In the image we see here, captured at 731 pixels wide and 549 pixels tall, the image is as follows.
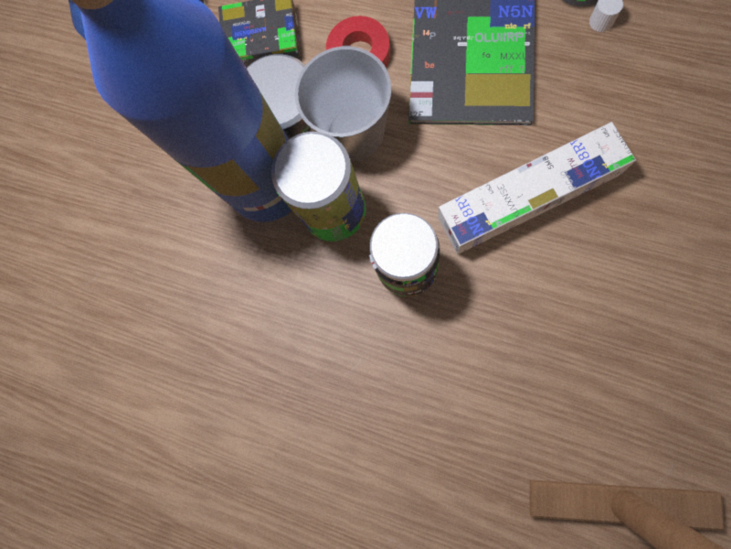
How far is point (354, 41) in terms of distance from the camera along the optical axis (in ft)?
1.87

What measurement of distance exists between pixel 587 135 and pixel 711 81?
157 millimetres

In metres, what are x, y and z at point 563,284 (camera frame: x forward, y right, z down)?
(0.504, 0.191, 0.009)

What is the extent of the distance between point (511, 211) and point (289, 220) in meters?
0.22

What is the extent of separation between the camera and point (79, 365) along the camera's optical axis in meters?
0.54

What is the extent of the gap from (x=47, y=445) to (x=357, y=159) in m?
0.43

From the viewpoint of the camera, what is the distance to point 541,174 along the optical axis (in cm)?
48.6

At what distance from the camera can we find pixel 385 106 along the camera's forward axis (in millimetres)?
461

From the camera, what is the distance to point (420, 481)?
1.599ft

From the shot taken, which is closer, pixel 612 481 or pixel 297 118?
pixel 612 481

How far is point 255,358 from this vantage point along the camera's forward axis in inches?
20.66

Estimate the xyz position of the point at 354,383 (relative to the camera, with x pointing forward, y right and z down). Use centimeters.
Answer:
(51.0, -1.0, 10.7)

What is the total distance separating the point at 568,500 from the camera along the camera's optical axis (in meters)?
0.46

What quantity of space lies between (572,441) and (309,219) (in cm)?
31.4

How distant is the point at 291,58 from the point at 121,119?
0.690ft

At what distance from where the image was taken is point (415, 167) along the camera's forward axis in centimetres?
54.1

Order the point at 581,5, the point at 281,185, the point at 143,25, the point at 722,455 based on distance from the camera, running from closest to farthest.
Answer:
the point at 143,25, the point at 281,185, the point at 722,455, the point at 581,5

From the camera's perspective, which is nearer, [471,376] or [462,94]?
[471,376]

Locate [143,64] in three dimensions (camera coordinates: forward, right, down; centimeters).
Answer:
(29.3, -12.5, -11.8)

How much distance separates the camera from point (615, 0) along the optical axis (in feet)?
1.71

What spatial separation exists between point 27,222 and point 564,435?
0.60m

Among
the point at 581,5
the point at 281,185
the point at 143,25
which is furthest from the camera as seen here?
the point at 581,5
